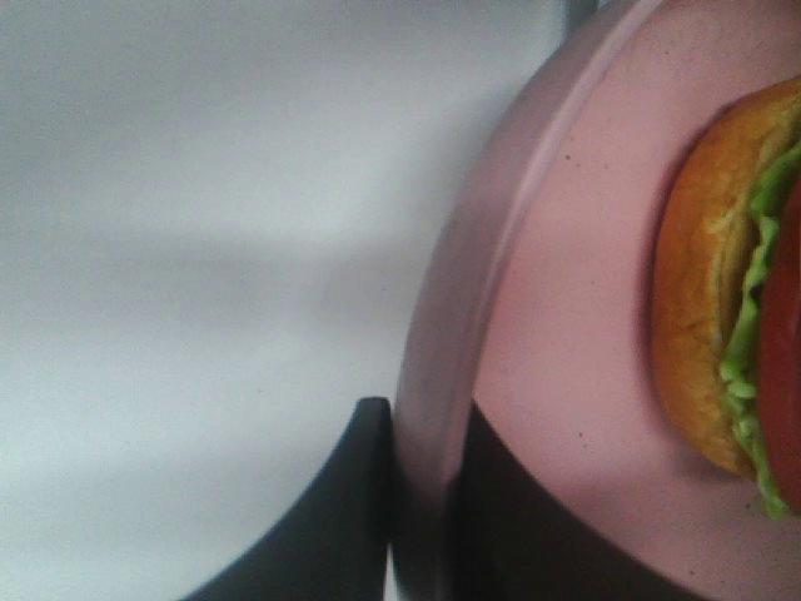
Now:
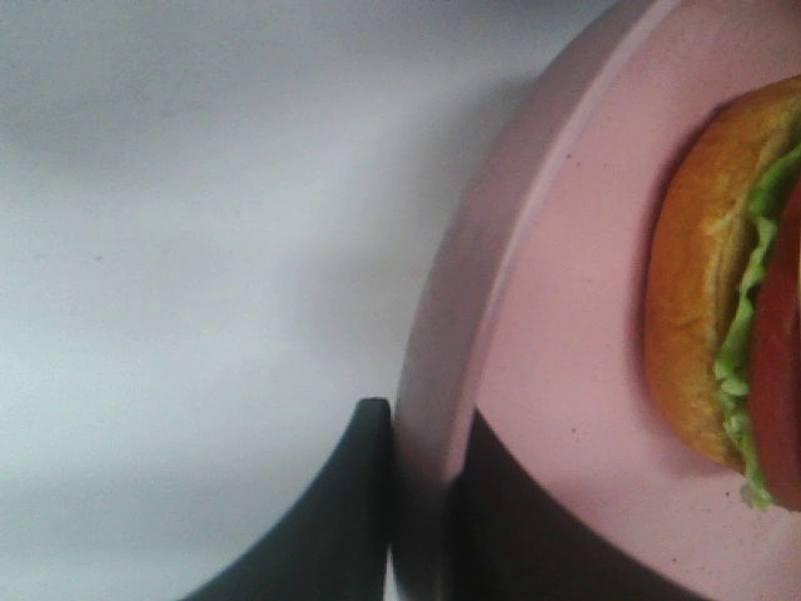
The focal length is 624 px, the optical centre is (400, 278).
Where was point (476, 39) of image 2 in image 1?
[192, 124]
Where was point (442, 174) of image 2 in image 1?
[177, 283]
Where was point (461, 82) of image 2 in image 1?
[181, 175]
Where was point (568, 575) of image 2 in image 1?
on the gripper
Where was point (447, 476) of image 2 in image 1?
moved
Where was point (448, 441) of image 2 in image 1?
moved
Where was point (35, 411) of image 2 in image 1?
out of view
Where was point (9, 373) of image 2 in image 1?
out of view
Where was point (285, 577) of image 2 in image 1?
on the gripper
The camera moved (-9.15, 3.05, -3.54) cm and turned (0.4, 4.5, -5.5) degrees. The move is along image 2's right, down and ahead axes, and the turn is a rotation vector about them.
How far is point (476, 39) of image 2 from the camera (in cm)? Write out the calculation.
In image 1: (192, 124)
Lens distortion: small
Corrected for the turn = (192, 124) rotated by (-0.4, -4.5, 5.5) degrees = (153, 102)
Disparity in x = 153 - 476 = -323 px
Pixels from centre = 153 - 400 = -247 px
Depth = (focal length · move right - pixels from centre · move ahead) / disparity = (624 · (-9.15) - (-247) · (-3.54)) / (-323) = (-5709.6 - 874.38) / (-323) = -6583.98 / (-323) = 20.4 cm
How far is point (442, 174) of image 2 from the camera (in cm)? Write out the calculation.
In image 1: (177, 283)
Lens distortion: small
Corrected for the turn = (177, 283) rotated by (-0.4, -4.5, 5.5) degrees = (120, 263)
Disparity in x = 120 - 442 = -322 px
Pixels from centre = 120 - 400 = -280 px
Depth = (focal length · move right - pixels from centre · move ahead) / disparity = (624 · (-9.15) - (-280) · (-3.54)) / (-322) = (-5709.6 - 991.2) / (-322) = -6700.8 / (-322) = 20.8 cm
